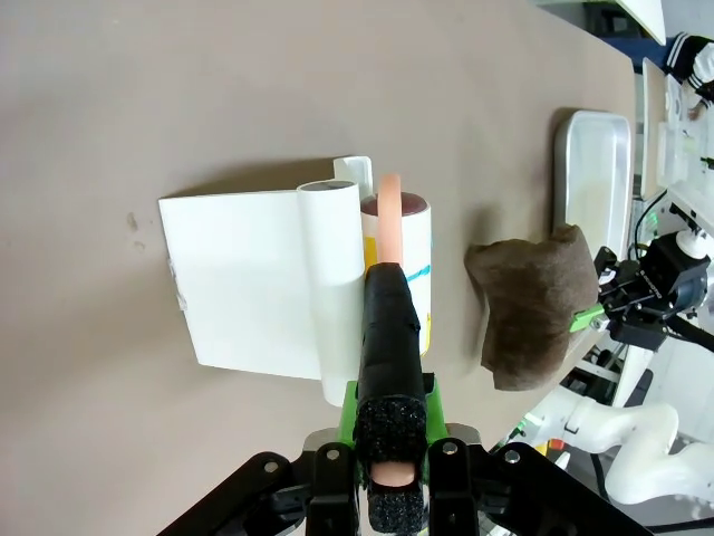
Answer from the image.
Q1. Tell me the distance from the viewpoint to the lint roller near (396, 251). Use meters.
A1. Approx. 0.194 m

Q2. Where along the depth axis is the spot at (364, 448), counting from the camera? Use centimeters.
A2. Approx. 10.7 cm

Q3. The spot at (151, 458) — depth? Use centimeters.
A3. Approx. 22.7 cm

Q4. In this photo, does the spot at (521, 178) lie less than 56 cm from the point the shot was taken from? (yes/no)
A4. Yes

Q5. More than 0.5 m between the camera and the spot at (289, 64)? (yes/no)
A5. No

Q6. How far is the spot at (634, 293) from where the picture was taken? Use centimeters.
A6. Approx. 33.9 cm

